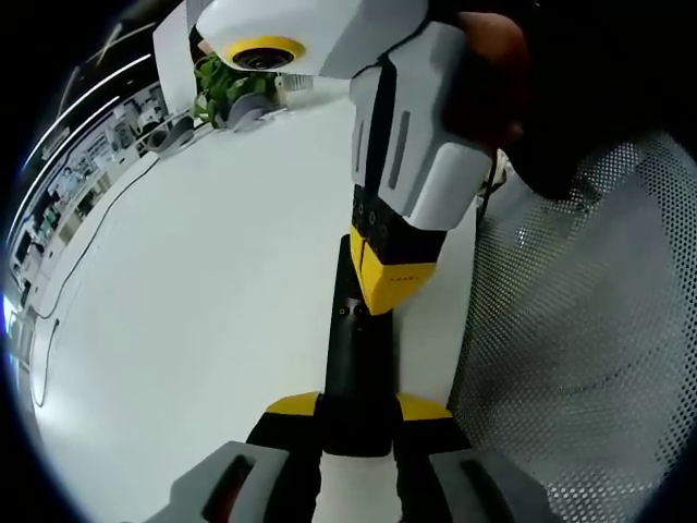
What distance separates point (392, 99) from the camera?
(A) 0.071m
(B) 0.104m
(A) 0.071m
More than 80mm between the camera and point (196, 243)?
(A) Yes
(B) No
(A) Yes
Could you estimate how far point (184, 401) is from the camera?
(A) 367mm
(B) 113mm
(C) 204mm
(B) 113mm
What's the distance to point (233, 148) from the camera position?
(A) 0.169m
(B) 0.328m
(B) 0.328m
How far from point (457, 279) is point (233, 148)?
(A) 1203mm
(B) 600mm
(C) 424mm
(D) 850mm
(C) 424mm
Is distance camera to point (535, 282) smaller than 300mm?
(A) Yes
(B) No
(A) Yes
